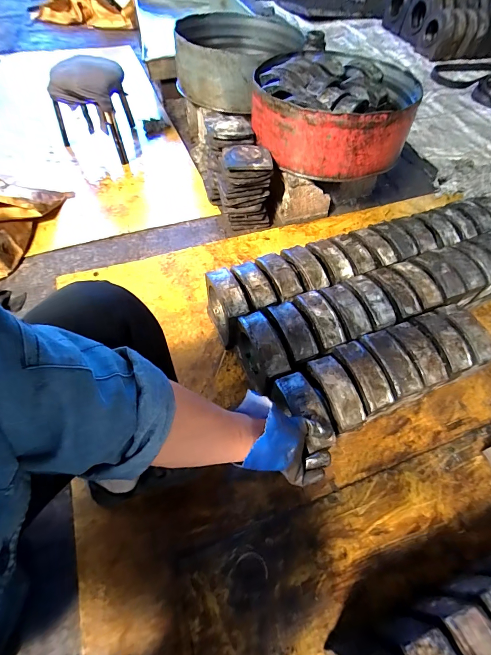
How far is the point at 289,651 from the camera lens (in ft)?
1.816

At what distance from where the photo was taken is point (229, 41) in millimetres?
1330

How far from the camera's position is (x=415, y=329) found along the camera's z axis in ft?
2.461

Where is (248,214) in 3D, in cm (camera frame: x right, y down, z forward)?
(1.3, -41.4, 113.6)

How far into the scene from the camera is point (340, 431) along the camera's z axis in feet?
2.055

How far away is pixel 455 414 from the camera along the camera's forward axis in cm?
82.4

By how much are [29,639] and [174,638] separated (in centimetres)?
25.9

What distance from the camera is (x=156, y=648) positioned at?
0.549 m

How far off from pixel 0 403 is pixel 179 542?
58.9cm

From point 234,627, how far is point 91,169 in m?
1.646

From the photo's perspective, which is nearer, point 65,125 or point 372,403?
point 372,403

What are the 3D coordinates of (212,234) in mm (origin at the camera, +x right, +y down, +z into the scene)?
(-126, -353, 1178)

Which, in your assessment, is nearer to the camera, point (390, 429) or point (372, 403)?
point (372, 403)

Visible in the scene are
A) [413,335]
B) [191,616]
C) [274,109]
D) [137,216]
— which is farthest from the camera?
[137,216]

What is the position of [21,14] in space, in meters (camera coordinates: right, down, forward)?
(-1.304, -1.829, 1.808)

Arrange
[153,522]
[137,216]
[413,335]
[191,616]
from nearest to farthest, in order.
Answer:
1. [191,616]
2. [153,522]
3. [413,335]
4. [137,216]

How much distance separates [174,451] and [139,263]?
0.845 meters

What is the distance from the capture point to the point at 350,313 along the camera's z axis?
76.3cm

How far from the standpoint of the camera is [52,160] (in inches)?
53.85

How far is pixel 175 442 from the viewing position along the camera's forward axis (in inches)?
14.37

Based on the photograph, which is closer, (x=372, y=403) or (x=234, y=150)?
(x=372, y=403)

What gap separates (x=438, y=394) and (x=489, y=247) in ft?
1.516

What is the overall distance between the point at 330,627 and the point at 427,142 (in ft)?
6.560
